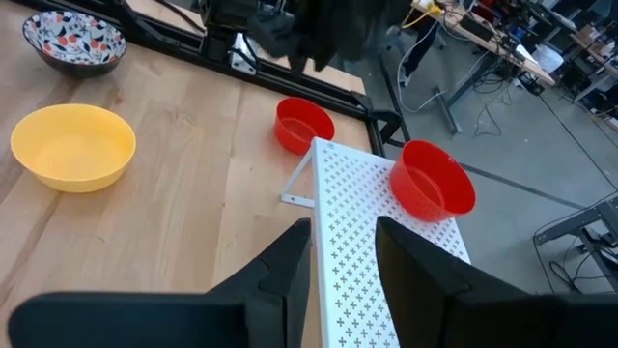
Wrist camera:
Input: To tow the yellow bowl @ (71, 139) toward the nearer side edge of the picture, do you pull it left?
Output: Yes
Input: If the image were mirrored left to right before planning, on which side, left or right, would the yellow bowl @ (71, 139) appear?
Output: Right
